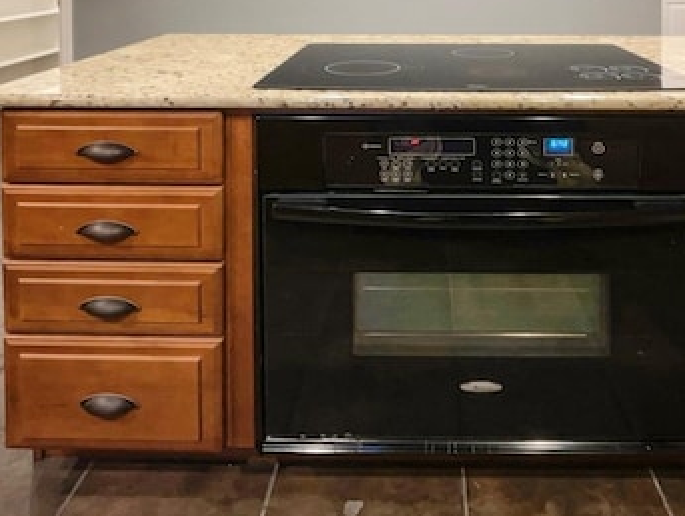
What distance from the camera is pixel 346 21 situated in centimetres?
578

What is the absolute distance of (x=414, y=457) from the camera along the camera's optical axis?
217 cm

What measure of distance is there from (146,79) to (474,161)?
2.28 ft

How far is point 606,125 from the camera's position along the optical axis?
6.49 ft

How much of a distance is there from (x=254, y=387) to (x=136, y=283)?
30 centimetres

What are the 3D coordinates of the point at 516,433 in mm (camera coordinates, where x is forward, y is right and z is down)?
(2145, 336, 337)

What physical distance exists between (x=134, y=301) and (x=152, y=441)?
0.91 ft

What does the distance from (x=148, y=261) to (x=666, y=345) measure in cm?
99

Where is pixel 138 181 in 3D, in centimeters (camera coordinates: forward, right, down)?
(211, -38, -14)

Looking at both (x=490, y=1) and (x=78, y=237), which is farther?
(x=490, y=1)

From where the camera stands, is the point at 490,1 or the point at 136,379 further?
the point at 490,1

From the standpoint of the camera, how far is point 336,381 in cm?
215

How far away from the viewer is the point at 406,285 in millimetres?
2084

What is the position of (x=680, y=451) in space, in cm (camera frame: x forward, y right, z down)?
(210, 65, 37)

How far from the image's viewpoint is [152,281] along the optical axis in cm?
213

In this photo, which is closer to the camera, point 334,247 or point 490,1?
point 334,247

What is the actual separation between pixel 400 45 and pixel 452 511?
1.37m

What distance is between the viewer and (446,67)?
2.38 meters

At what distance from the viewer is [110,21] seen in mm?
5885

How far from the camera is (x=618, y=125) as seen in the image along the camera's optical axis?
1979 millimetres

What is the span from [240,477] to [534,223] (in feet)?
2.53
